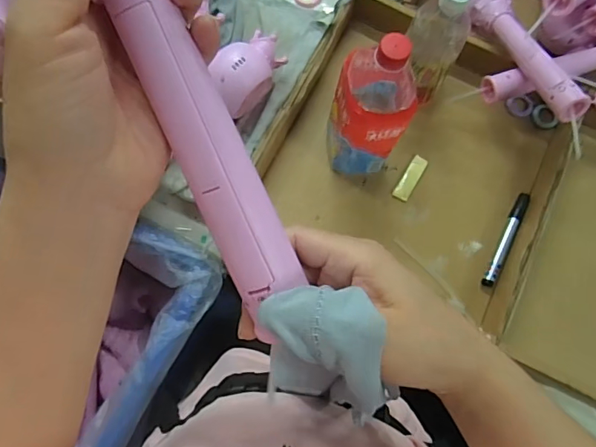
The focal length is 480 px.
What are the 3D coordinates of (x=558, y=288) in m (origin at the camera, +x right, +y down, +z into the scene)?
(0.333, 0.083, 0.610)

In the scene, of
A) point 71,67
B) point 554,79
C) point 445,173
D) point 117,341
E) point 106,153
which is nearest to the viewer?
point 71,67

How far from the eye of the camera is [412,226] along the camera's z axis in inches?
24.71

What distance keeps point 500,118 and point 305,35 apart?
0.975 feet

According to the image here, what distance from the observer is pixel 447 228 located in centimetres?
62.7

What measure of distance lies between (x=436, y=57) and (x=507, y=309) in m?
0.310

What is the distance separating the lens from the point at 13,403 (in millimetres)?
210

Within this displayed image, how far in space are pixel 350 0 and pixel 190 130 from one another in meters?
0.529

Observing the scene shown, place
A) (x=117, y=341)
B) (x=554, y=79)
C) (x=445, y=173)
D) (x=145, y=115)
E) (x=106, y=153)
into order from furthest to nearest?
1. (x=117, y=341)
2. (x=445, y=173)
3. (x=554, y=79)
4. (x=145, y=115)
5. (x=106, y=153)

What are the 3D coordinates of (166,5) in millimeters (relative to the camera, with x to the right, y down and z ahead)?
(-53, -88, 192)

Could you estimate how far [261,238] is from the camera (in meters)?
0.224

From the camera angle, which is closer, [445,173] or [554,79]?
[554,79]

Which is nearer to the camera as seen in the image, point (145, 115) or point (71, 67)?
point (71, 67)

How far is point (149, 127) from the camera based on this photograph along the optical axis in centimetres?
21.2

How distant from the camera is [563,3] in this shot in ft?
1.827

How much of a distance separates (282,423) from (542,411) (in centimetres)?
15.6

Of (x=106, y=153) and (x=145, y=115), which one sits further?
(x=145, y=115)

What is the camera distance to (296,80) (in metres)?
0.617

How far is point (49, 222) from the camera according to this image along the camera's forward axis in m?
0.192

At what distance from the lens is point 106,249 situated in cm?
21.7

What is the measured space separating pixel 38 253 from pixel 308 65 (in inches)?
19.57

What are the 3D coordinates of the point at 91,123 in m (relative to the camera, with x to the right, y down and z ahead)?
(-0.079, -0.039, 0.181)

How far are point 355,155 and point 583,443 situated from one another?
376 mm
